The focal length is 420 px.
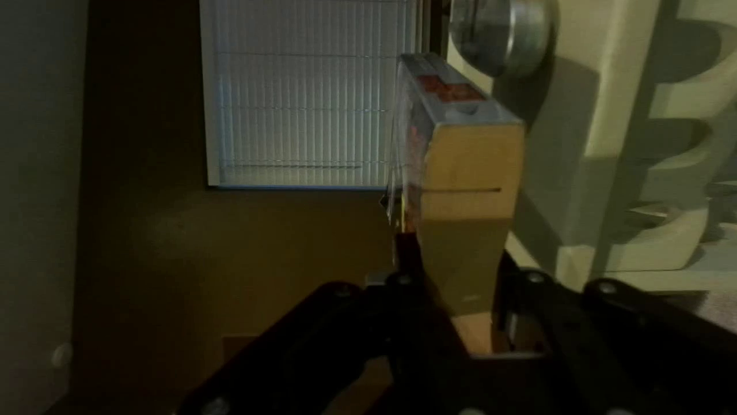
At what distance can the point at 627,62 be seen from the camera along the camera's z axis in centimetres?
15.5

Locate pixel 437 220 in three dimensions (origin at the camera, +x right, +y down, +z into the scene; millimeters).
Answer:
(20, 3, 128)

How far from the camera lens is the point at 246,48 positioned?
2.333 meters

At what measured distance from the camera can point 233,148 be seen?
239.8 cm

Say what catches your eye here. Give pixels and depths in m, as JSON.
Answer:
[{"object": "book", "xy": [469, 173], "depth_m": 0.121}]

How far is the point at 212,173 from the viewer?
2.402 metres

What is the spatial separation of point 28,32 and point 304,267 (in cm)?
168.6

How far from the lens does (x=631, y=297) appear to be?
115 millimetres

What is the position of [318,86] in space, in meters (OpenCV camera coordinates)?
(-0.298, -0.697, 2.388)

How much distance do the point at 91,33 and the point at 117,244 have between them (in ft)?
3.754

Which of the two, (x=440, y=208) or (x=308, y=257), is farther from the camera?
(x=308, y=257)

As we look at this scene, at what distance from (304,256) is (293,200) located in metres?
0.333

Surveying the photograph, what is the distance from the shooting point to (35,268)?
2042mm

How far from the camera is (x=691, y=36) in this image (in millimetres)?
179

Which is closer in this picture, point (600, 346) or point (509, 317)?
point (600, 346)

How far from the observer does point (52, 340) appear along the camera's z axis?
2240 millimetres

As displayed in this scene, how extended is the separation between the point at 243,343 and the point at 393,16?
2081 millimetres

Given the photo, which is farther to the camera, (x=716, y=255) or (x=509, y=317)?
(x=716, y=255)
